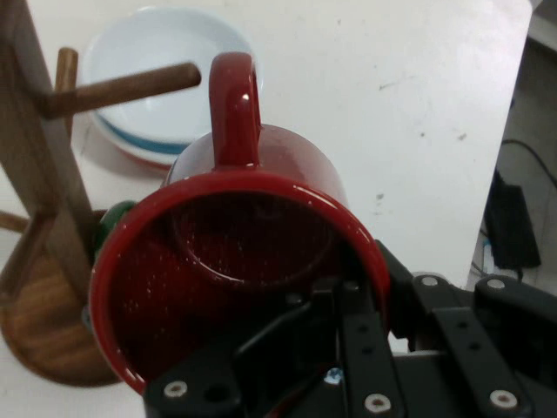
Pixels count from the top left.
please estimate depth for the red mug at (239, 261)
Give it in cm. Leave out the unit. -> 22.4
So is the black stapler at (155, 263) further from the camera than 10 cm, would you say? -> Not in frame.
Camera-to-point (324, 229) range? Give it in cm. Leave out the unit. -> 22.0
